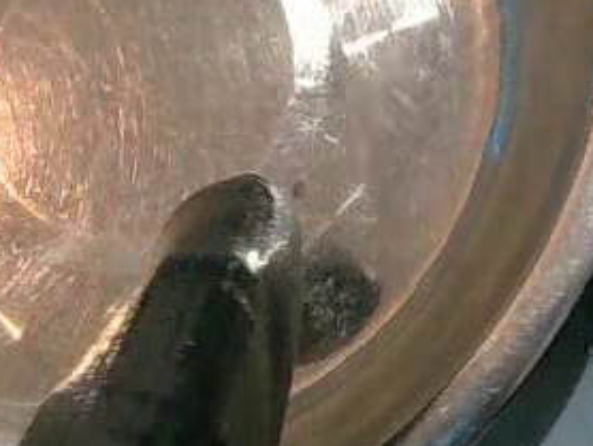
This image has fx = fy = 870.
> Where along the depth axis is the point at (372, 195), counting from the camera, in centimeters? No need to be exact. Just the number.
12
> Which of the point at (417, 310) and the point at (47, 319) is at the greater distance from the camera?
point at (47, 319)
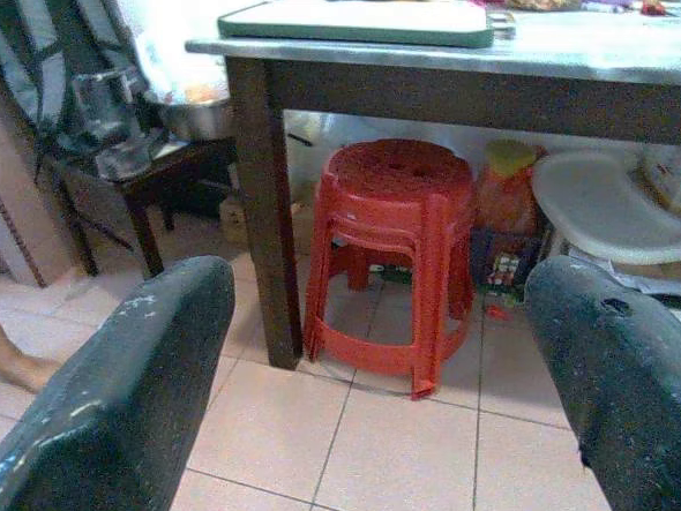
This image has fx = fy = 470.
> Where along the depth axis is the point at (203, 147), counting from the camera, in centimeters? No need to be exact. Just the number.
108
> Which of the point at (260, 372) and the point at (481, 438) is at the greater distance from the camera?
point at (260, 372)
